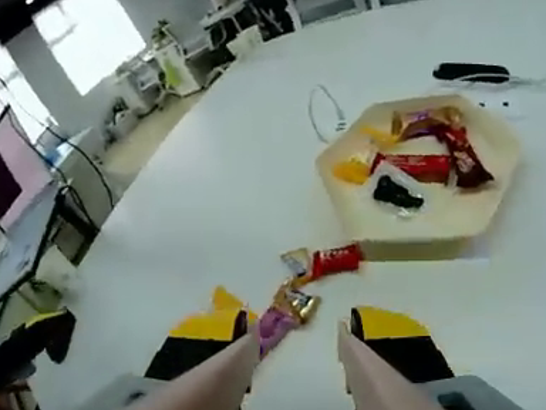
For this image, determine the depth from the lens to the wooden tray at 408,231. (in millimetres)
Roughly 239 millimetres.
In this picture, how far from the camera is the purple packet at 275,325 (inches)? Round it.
Depth: 9 inches.
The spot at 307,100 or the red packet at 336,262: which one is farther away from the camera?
The spot at 307,100, it's more distant.
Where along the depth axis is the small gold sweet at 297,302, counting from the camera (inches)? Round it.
10 inches or so.
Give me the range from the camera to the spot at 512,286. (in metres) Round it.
The depth is 0.17 metres.
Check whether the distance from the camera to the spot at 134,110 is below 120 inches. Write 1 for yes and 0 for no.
0
